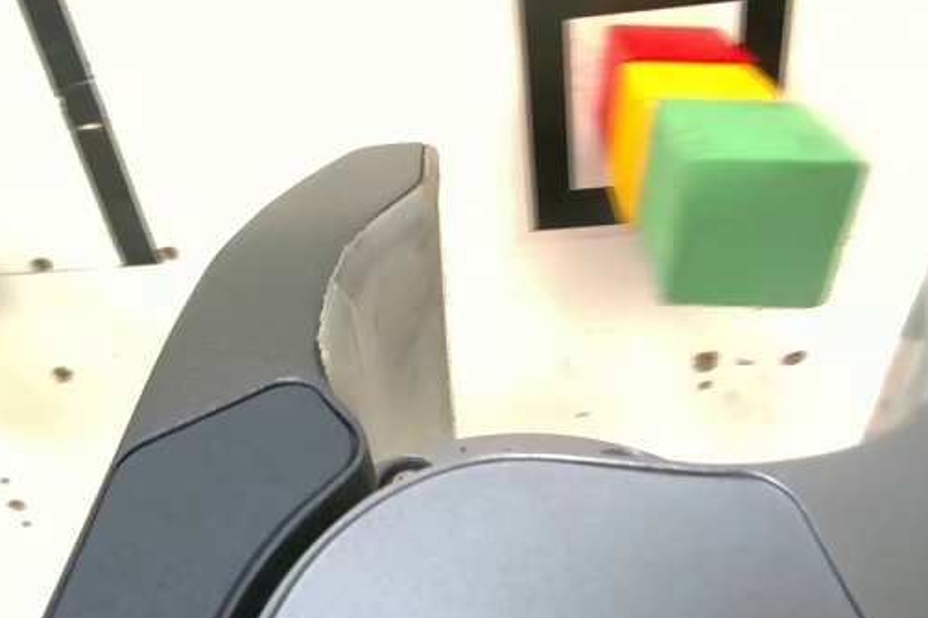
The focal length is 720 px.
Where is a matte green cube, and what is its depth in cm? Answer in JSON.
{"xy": [751, 190], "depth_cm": 16.5}
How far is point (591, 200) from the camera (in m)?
0.300
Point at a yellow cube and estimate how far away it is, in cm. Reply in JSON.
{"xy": [648, 80], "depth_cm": 21.5}
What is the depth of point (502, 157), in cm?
29.3
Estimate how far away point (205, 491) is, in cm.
6.4
